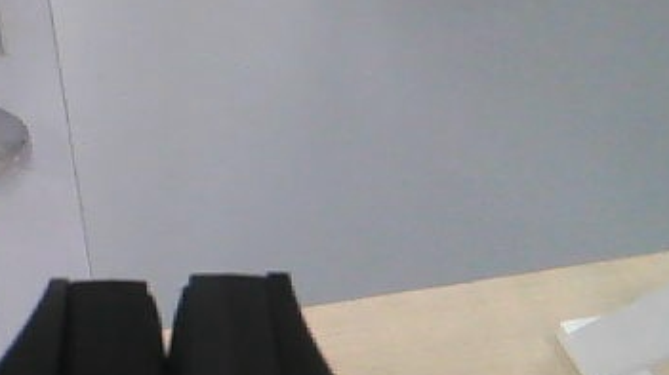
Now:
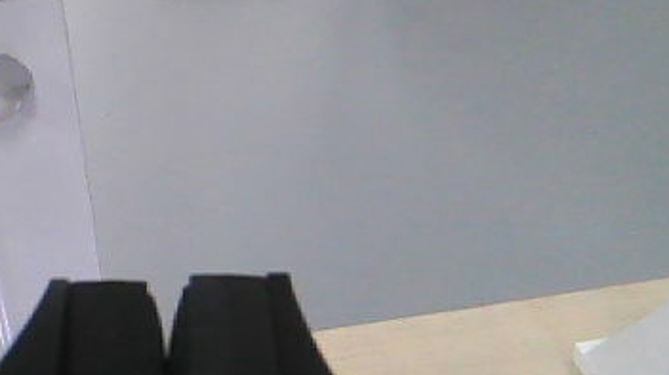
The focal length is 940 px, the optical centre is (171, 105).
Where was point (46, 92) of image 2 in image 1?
[42, 141]
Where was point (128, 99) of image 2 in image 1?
[118, 60]
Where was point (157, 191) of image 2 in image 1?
[147, 158]
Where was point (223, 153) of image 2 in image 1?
[214, 118]
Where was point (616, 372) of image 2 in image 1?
[600, 353]
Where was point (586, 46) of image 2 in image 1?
[578, 8]
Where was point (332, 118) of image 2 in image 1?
[323, 83]
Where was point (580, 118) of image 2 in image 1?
[571, 85]
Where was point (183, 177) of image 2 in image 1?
[174, 144]
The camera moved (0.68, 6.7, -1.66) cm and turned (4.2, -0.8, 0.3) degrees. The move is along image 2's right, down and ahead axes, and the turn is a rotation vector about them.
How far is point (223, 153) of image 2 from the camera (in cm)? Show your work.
Same point in image 1: (214, 118)
Lens distortion: small
Without the rotation = (214, 118) rotated by (-4.2, 0.8, -0.3) degrees = (228, 187)
Shift in y = 187 - 153 = 34 px
Pixels from centre = 187 - 105 = 82 px
Depth = (focal length * move down - pixels from centre * move ahead) / shift = (940 * 6.7 - 82 * (-1.66)) / 34 = (6298 - (-136.12)) / 34 = 6434.12 / 34 = 189.2 cm
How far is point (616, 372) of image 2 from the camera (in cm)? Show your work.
Same point in image 1: (600, 353)
Lens distortion: small
Without the rotation = (600, 353) rotated by (-4.2, 0.8, -0.3) degrees = (627, 428)
Shift in y = 428 - 372 = 56 px
Pixels from centre = 428 - 105 = 323 px
Depth = (focal length * move down - pixels from centre * move ahead) / shift = (940 * 6.7 - 323 * (-1.66)) / 56 = (6298 - (-536.18)) / 56 = 6834.18 / 56 = 122.0 cm
